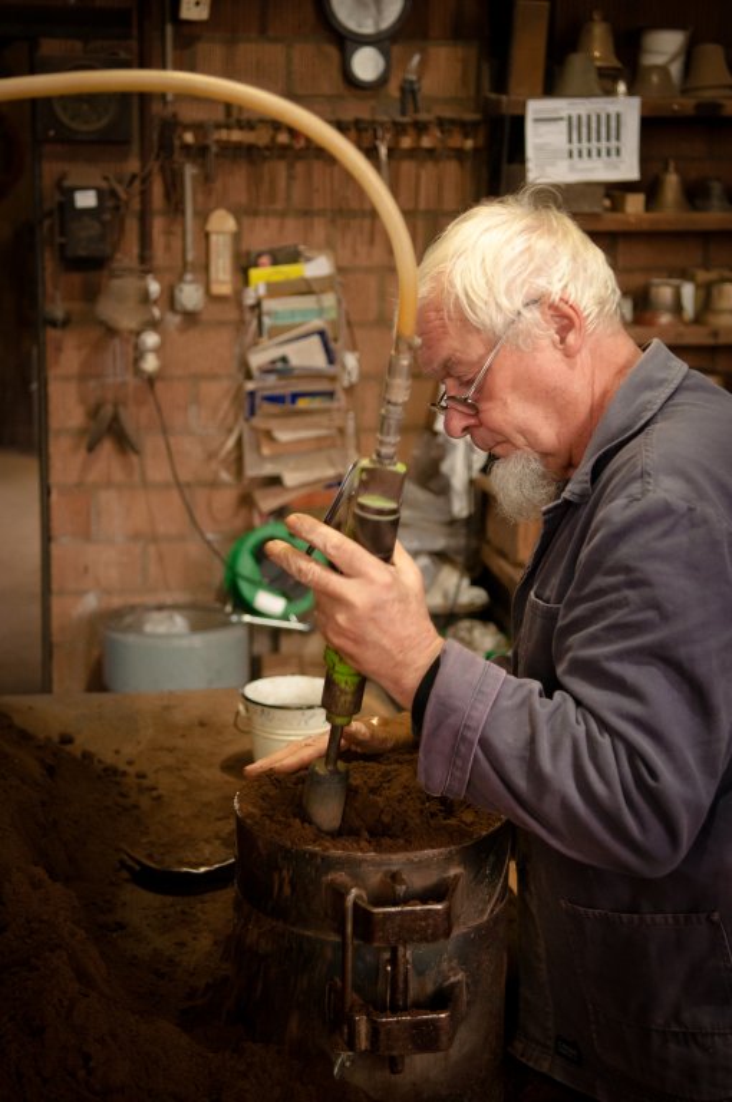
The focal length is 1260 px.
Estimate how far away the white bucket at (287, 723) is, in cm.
227.1
